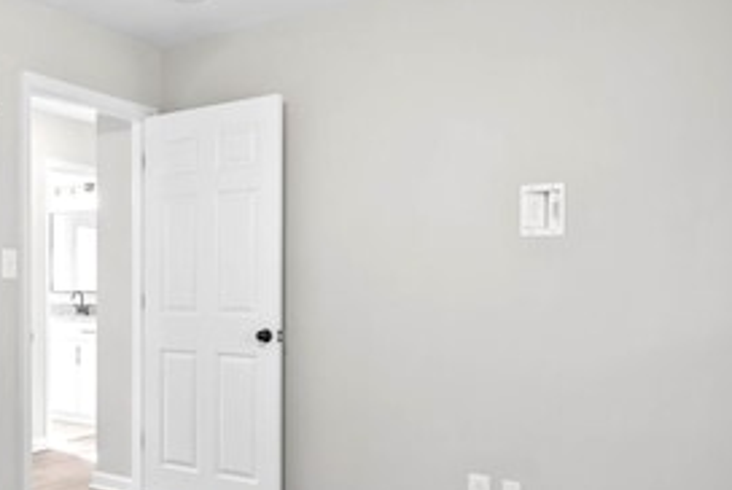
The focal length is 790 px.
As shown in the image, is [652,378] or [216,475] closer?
[652,378]

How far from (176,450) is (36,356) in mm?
2564

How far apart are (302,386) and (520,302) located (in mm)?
1138

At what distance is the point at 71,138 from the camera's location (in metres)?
6.08

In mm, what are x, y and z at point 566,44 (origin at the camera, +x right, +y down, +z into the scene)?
(779, -823, 3639)

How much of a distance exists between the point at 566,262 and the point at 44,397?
13.9ft

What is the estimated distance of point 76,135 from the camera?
6134 millimetres

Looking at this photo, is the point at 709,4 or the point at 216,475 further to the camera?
the point at 216,475

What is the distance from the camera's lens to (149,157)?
4302 mm

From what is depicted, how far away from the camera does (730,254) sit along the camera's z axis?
3.33 m

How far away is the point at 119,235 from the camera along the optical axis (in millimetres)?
4446

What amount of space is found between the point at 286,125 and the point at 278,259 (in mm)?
729

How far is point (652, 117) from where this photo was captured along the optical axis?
11.4ft

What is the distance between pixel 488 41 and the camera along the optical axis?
377 cm

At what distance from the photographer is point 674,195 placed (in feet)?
11.2

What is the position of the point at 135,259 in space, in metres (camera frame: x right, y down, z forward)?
(-1.30, 0.08, 4.32)

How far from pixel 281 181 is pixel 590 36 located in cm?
148

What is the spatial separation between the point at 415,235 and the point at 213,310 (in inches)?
43.3

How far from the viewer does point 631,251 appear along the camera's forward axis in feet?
11.4

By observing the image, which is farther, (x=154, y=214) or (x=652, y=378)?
(x=154, y=214)

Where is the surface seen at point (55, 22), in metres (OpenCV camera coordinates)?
(-1.53, -1.10, 3.74)
